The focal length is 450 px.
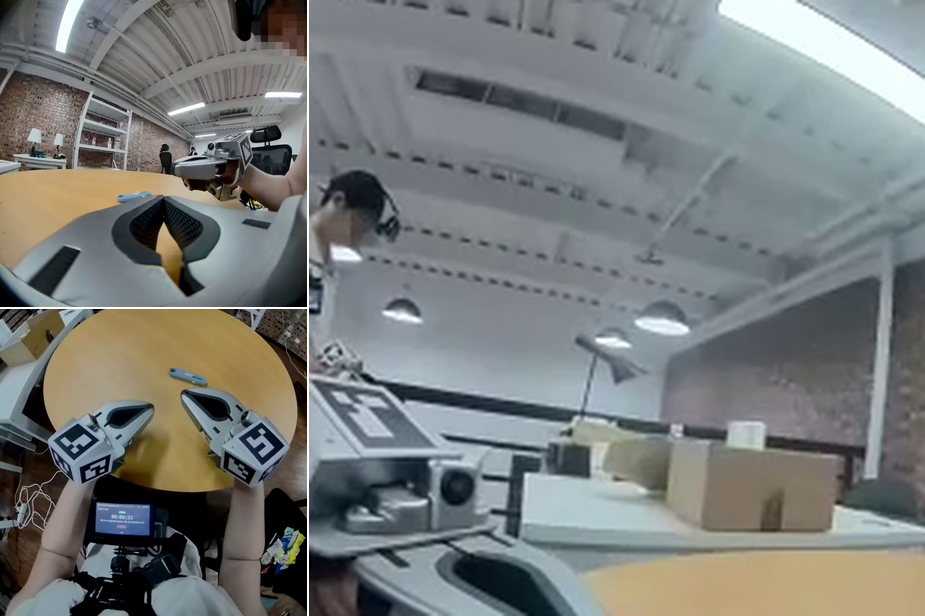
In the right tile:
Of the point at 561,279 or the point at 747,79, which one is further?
the point at 561,279

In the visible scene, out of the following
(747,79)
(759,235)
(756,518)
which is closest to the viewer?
(756,518)

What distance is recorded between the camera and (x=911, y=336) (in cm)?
249.1

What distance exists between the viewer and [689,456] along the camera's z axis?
0.696 meters

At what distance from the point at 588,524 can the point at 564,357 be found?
16.220ft

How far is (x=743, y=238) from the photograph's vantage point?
13.599 feet

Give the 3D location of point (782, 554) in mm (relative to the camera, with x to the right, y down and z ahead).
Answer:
(214, 333, 518)

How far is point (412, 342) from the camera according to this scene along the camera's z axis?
17.421 ft

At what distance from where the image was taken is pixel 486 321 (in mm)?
5480

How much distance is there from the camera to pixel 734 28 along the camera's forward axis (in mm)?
2084

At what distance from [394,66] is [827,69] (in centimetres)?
257.3

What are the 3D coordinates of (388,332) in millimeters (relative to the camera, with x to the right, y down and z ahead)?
(-2688, 232, 5297)

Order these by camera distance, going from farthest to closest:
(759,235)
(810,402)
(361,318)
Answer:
(361,318)
(759,235)
(810,402)

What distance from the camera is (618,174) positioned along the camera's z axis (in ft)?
10.240

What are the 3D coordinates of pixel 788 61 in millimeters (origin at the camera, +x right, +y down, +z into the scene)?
(826, -1330, 2163)

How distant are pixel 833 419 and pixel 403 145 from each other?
161.79 inches

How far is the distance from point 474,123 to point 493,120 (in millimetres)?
132

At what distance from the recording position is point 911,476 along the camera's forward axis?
7.170 ft

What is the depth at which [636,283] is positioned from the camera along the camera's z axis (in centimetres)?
543.0

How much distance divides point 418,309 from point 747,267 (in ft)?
12.208

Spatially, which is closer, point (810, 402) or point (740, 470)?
point (740, 470)

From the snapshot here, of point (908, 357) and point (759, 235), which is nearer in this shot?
point (908, 357)

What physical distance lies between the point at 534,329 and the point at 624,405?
4.582 ft
